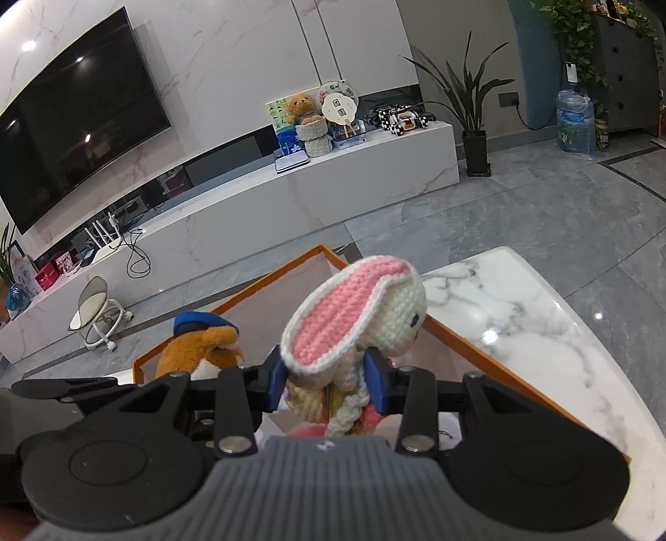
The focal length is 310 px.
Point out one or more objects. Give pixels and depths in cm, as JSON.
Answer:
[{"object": "bear", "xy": [200, 346], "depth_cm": 16.4}, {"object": "white marble table", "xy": [520, 316], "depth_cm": 29.6}, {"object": "crocheted white rabbit", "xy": [358, 321], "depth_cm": 13.3}, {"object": "white TV bench", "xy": [250, 217], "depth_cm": 133.2}, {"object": "box", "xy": [267, 283], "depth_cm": 28.1}, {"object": "small stool", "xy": [98, 312], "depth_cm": 117.5}]

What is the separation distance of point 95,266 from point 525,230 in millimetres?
1965

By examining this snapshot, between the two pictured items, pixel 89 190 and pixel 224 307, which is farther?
pixel 89 190

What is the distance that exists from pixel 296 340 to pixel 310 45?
59.76 inches

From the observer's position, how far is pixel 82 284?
1319 mm

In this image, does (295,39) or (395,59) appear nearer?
(295,39)

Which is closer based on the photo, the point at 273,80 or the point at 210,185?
the point at 273,80

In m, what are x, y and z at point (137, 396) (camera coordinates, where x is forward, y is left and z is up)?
(0.074, 0.055, -0.034)

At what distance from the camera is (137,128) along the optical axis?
43.87 inches

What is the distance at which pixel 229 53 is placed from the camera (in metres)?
1.101

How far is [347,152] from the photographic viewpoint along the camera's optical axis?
4.118ft

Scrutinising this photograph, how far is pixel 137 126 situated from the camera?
43.70 inches

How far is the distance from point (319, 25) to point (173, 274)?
1.392 metres

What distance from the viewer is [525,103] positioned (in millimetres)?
1457

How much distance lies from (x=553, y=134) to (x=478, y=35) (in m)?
0.894

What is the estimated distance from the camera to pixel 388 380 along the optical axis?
0.317 feet

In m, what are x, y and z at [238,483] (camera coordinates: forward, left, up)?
(0.046, 0.016, -0.037)

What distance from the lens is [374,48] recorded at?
1.198m
